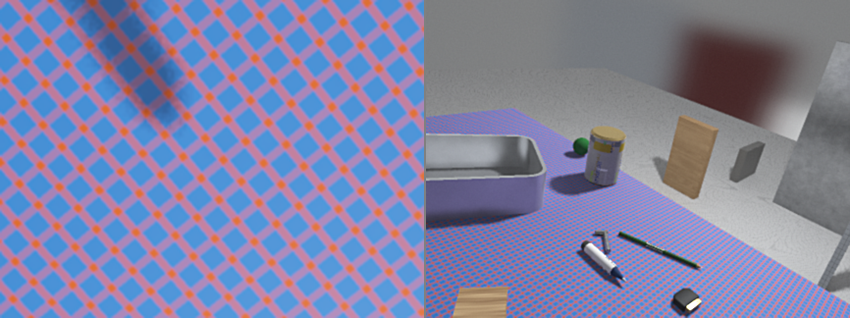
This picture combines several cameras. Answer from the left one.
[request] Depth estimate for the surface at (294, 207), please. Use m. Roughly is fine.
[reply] 0.21 m
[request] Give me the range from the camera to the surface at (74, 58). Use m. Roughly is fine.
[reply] 0.19 m
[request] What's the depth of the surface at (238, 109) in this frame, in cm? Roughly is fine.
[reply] 20 cm
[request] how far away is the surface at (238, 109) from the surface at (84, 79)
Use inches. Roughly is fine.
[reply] 2 in
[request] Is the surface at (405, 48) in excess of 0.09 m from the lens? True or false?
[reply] true
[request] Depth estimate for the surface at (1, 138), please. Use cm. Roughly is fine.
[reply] 19 cm
